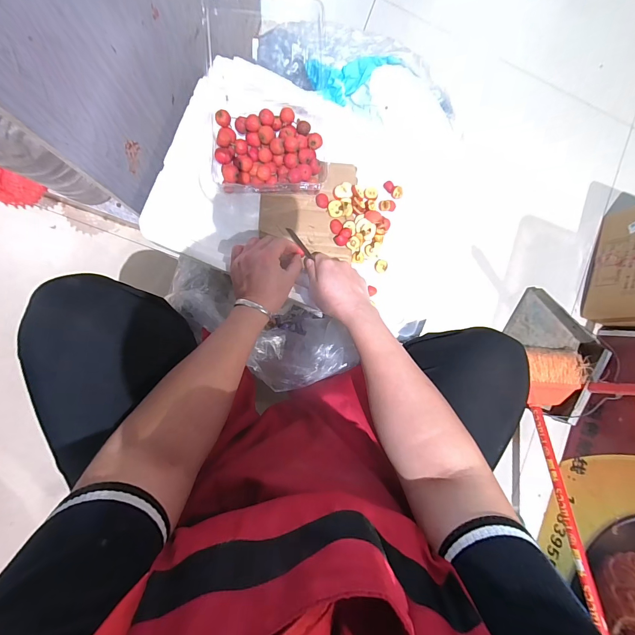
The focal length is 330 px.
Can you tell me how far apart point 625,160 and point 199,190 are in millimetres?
1293

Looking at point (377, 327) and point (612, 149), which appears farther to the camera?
point (612, 149)

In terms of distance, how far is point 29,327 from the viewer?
33.9 centimetres

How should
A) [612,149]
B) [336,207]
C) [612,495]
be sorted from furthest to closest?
[612,149] → [612,495] → [336,207]

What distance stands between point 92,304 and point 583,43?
1351 mm

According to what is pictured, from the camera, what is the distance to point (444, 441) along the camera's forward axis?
33.3 centimetres

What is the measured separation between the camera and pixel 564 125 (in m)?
0.936

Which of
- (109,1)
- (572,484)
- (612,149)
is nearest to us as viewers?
(109,1)

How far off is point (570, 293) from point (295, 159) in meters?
0.881

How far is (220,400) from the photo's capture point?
0.365 metres

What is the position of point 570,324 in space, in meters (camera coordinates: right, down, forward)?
(0.677, 0.019, 0.894)

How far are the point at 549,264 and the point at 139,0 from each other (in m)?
1.037

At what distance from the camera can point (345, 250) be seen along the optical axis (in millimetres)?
535

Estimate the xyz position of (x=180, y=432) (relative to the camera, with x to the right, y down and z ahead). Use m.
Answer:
(-0.131, 0.111, 0.320)

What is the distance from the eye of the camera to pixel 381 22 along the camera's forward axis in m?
0.831

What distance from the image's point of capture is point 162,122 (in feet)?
1.709

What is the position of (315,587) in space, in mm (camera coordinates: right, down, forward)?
(-1, 147, 181)

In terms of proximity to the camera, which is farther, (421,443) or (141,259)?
(141,259)

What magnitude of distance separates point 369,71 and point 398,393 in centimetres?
49.8

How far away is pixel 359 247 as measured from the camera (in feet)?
1.748

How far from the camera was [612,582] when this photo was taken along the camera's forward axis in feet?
2.346

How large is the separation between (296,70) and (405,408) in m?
0.549

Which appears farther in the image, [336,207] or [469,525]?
[336,207]
